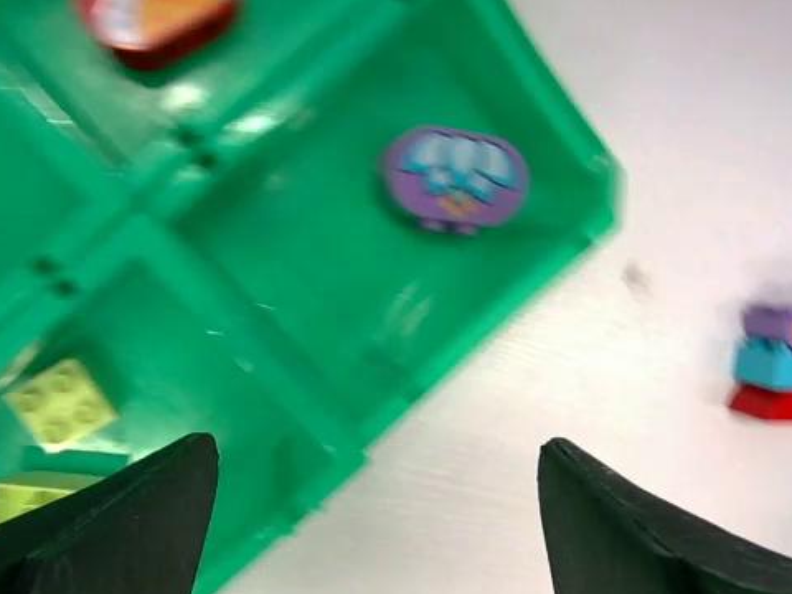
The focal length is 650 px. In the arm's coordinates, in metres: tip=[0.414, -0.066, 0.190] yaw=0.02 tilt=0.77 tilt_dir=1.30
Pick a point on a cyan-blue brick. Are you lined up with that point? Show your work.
Cyan-blue brick: pixel (768, 365)
Spot straight below the gripper: (317, 387)
Error right in the picture ≈ 0.247 m
Error up in the picture ≈ -0.006 m (as if seen from straight overhead; perspective puts the point's pixel above the landing spot)
Picture right, in the arm's axes = (cos(yaw), sin(yaw)) = (cos(0.02), sin(0.02)) = (1.000, 0.020)
Picture up, in the arm's axes = (-sin(yaw), cos(yaw)) = (-0.020, 1.000)
Move = error right × picture right + error up × picture up = 0.247 × (1.000, 0.020) + (-0.006) × (-0.020, 1.000) = (0.247, -0.001) m
Target = tip + move = (0.414, -0.066) + (0.247, -0.001) = (0.661, -0.067) m
Distance to move = √(0.247² + (-0.001)²) = 0.247 m
Lined up (within 0.02 m)? 0.247 ≥ 0.02, so no
